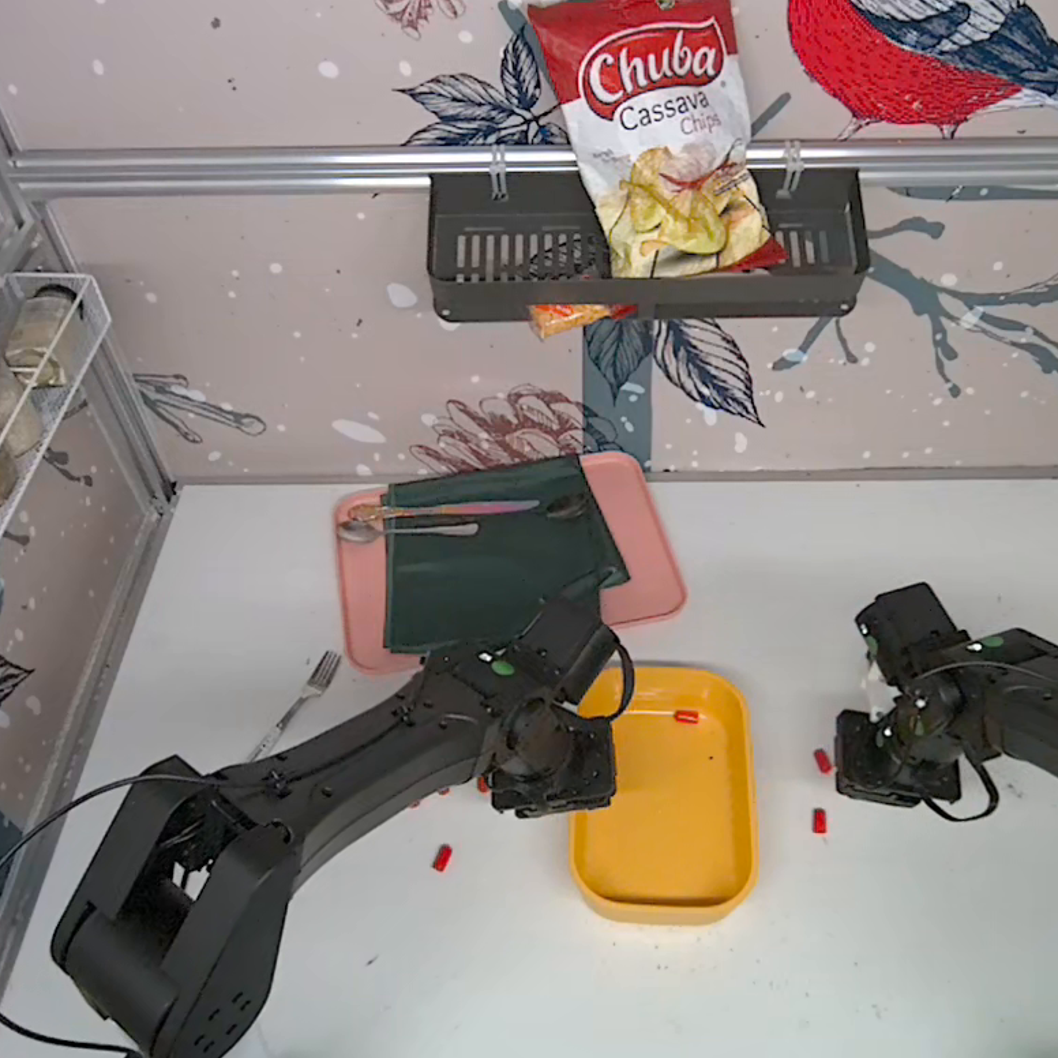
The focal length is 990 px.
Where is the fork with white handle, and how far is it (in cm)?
(321, 678), 105.2 cm
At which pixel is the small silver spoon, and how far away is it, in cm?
(355, 529), 116.3 cm
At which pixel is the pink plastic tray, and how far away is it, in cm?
(652, 588), 111.1 cm
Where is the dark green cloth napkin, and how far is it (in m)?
(435, 585), 1.122 m
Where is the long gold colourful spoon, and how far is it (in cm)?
(364, 507), 120.4 cm
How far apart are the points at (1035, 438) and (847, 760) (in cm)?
64.1
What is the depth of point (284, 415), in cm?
121.5
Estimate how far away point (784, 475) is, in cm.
126.5
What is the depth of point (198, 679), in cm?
105.3
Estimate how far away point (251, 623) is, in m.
1.09
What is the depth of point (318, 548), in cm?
116.8
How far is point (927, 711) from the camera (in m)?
0.69
